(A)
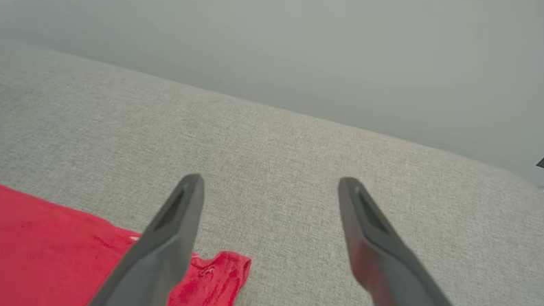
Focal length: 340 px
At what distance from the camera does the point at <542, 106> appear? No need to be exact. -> 18 in
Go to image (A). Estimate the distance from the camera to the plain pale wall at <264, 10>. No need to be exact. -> 20 in
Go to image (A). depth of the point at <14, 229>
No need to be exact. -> 9 in
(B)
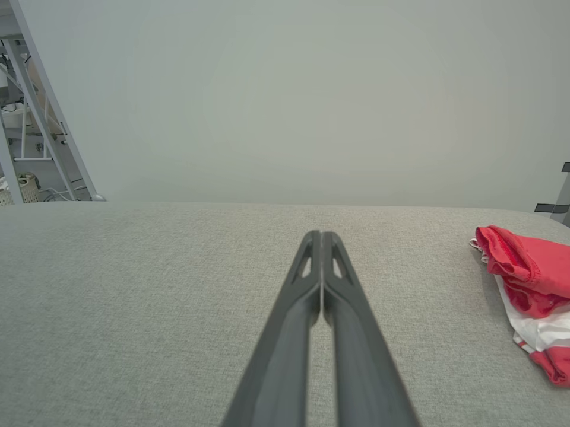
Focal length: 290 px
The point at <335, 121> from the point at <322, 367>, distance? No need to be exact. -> 20 in
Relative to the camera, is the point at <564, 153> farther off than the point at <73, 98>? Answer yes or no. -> No
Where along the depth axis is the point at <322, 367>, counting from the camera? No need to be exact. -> 9 in
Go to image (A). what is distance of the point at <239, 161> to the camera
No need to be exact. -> 13 in
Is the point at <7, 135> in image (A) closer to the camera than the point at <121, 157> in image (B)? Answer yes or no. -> Yes
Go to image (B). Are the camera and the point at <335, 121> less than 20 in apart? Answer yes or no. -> No
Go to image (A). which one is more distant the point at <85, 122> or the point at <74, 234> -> The point at <85, 122>
